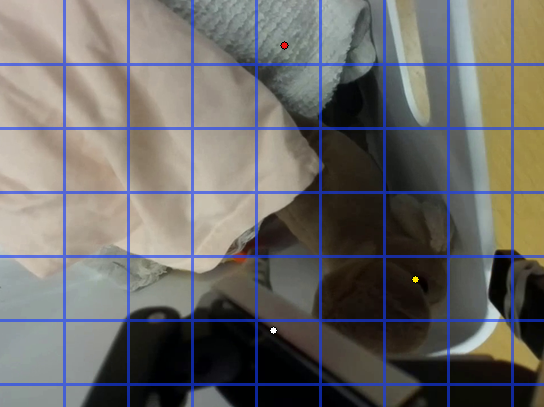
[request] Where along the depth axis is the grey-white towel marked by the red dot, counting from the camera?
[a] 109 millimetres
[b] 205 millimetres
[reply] [b] 205 millimetres
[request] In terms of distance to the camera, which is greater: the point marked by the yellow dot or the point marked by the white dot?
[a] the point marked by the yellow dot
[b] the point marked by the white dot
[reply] [a] the point marked by the yellow dot
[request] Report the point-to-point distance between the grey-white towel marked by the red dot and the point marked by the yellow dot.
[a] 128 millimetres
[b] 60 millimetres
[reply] [a] 128 millimetres
